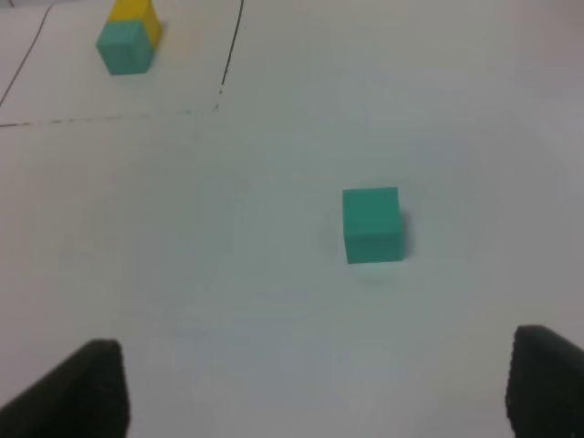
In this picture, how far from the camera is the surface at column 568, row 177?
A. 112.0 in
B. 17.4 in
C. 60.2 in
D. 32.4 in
B. 17.4 in
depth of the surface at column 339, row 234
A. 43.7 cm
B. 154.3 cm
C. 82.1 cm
A. 43.7 cm
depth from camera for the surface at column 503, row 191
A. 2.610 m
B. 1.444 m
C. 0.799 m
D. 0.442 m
D. 0.442 m
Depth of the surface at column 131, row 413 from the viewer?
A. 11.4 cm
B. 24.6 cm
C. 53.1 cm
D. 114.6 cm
A. 11.4 cm
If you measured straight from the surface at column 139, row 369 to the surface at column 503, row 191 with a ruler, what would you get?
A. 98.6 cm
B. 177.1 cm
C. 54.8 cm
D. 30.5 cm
D. 30.5 cm
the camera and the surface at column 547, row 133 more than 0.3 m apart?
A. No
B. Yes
B. Yes
